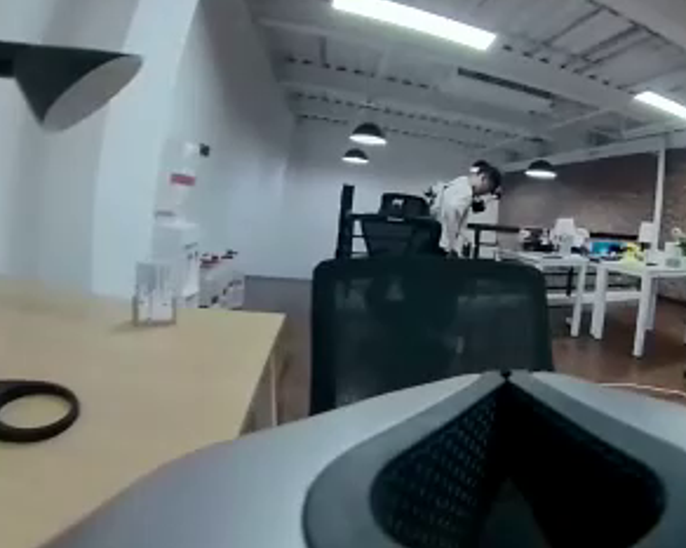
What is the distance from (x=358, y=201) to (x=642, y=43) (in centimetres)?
410.7

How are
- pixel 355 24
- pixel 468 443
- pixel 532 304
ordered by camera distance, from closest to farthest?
pixel 468 443
pixel 532 304
pixel 355 24

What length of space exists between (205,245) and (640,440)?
137.10 inches

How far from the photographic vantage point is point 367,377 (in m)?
0.670

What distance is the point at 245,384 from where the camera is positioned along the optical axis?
0.668 meters

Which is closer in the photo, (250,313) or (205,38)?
(250,313)

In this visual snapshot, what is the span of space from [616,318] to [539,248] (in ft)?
4.472

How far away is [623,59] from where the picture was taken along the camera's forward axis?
8.202 feet

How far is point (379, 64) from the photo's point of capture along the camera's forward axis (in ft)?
13.759

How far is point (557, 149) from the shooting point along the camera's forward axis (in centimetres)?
458.8

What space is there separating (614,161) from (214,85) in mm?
5472

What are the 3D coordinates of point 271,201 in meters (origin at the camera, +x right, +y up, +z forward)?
(-0.997, 0.961, 5.063)

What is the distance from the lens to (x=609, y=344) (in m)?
2.517

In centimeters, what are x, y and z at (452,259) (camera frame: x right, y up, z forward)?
(22.4, 2.6, 72.9)

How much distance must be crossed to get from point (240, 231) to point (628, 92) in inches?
204.41

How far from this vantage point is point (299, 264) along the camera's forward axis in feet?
17.189

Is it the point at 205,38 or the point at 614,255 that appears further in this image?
the point at 614,255

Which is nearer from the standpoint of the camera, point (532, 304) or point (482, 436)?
point (482, 436)

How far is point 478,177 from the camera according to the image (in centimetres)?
250.6

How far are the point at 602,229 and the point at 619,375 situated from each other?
345.5 cm

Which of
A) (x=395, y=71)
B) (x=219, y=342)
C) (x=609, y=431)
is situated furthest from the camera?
(x=395, y=71)

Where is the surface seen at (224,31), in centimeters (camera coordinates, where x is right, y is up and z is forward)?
(-111.3, 186.2, 265.6)

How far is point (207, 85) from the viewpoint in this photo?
2.699 meters
